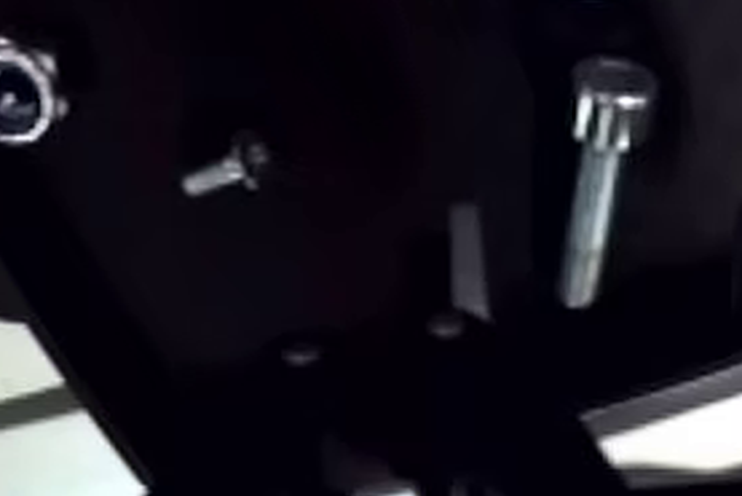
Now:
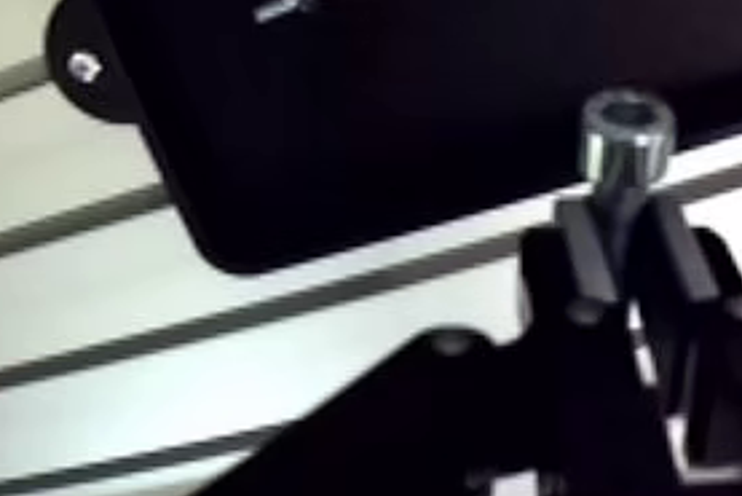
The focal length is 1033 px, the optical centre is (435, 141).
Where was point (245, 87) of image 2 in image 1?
[182, 273]
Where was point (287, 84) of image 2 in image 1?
[241, 270]
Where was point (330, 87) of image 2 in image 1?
[302, 272]
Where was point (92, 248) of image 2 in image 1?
[12, 447]
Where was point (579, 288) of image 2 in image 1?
on the gripper
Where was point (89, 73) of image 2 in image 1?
out of view
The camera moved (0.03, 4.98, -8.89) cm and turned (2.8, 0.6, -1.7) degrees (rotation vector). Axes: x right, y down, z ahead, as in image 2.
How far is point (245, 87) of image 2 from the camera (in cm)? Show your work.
In image 1: (182, 273)
Lens distortion: too large to triangulate
Depth ≈ 28.6 cm
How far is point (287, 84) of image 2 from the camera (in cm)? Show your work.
In image 1: (241, 270)
Lens distortion: small
Without the rotation = (241, 270) rotated by (-2.8, -0.6, 1.7) degrees = (224, 316)
Disparity in y = 316 - 84 = 232 px
Pixels from centre = 316 - 141 = 175 px
Depth = (focal length × move down - pixels from centre × move ahead) / disparity = (1033 × 4.98 - 175 × (-8.89)) / 232 = (5144.34 - (-1555.75)) / 232 = 6700.09 / 232 = 28.9 cm
